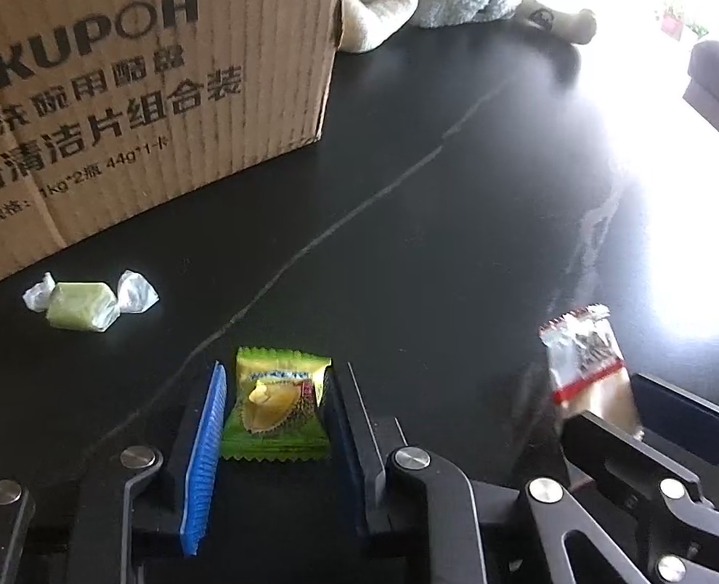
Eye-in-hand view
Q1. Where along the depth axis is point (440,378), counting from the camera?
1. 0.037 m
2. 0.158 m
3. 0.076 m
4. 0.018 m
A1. 2. 0.158 m

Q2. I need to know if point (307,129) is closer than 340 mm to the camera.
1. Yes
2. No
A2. 1. Yes

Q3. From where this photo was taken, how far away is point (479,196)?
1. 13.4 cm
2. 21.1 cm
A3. 2. 21.1 cm

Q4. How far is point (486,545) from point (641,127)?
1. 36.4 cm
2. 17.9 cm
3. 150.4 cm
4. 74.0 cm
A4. 1. 36.4 cm

